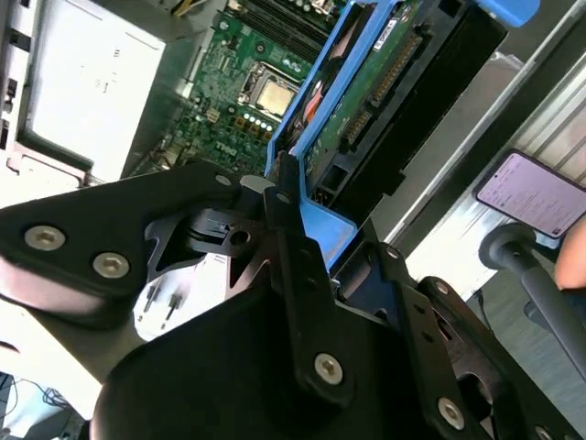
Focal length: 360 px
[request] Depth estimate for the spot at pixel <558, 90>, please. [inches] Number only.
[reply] 16.8
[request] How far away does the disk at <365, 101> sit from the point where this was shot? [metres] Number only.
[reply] 0.126
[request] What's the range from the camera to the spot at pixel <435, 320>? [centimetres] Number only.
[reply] 9.3
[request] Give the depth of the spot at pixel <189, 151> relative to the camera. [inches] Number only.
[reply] 17.5
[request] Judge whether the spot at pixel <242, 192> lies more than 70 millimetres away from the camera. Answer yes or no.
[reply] yes
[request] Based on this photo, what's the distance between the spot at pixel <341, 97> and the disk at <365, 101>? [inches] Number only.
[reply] 0.8
